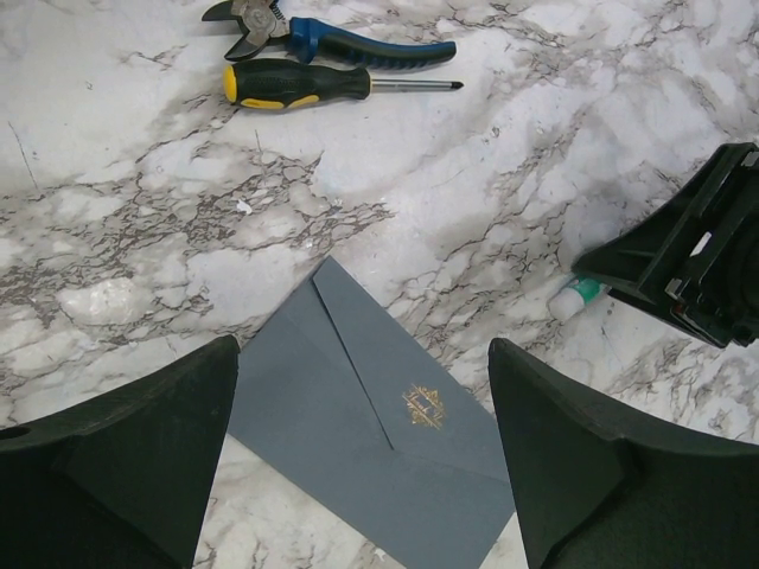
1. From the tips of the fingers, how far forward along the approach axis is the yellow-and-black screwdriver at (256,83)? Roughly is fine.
154 mm
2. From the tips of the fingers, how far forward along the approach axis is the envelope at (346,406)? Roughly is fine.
44 mm
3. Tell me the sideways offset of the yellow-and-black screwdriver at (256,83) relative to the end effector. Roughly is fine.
left by 59 mm
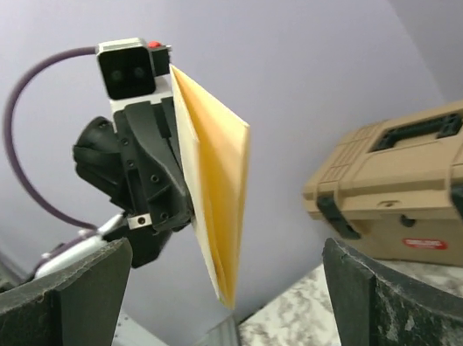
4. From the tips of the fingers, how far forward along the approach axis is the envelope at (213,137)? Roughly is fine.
18 mm
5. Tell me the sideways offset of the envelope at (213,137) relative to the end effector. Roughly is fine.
left by 3 mm
